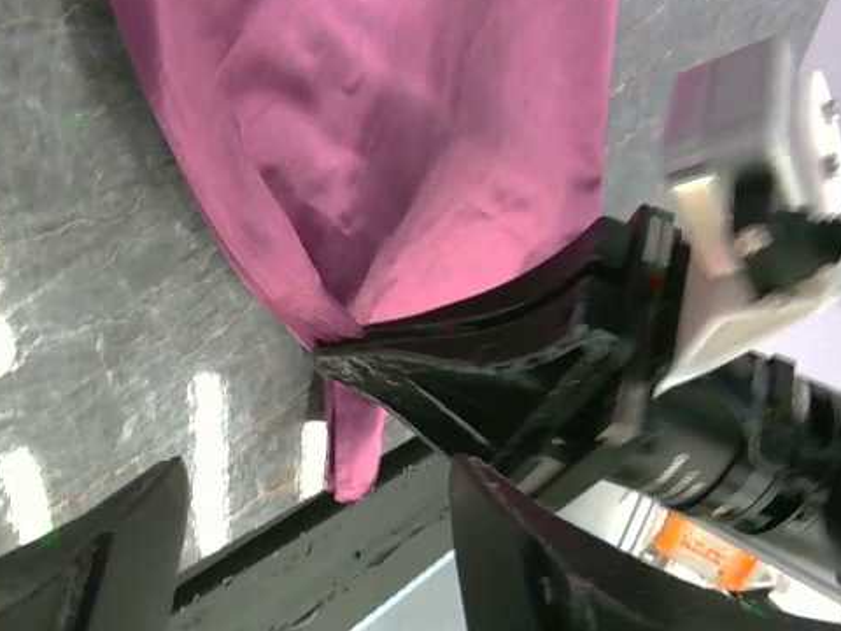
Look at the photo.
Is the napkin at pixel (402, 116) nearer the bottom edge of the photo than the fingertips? no
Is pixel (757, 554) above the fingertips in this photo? no
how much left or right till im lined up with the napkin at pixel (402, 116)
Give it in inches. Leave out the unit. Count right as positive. +1.3
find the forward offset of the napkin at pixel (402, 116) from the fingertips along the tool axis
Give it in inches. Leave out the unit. 6.5
